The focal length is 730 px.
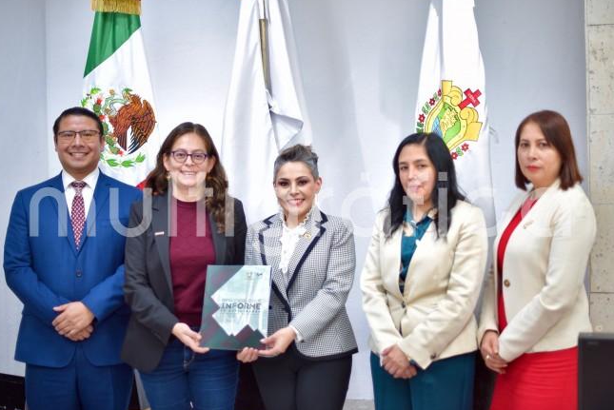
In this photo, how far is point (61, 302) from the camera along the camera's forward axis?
9.29ft

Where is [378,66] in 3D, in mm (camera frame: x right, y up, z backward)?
(388, 755, -3961)

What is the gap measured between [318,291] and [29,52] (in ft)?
8.39

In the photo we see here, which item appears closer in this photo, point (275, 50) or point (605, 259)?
point (605, 259)

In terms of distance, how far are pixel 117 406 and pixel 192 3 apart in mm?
2385

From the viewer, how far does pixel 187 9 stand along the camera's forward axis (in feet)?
13.9

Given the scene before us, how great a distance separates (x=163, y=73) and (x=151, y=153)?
69cm

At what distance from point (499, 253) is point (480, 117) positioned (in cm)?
89

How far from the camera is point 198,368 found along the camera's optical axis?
2742mm

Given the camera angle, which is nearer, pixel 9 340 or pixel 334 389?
pixel 334 389

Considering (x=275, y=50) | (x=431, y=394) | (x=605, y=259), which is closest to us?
(x=431, y=394)

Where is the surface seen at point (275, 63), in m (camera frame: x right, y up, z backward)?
(-0.16, 0.71, -3.66)

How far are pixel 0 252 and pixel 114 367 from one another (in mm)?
1481

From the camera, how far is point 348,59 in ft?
13.1

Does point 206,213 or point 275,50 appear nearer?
point 206,213

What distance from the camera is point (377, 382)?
2.64m

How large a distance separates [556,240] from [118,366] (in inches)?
68.4

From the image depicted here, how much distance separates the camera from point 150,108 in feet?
12.5

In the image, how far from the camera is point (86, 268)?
2.88 meters

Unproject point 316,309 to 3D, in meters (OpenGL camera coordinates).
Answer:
(0.03, -0.38, -2.63)

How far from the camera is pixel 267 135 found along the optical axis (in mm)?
3613

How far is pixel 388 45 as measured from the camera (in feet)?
12.9

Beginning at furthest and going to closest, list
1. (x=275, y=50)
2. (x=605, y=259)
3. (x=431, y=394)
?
1. (x=275, y=50)
2. (x=605, y=259)
3. (x=431, y=394)
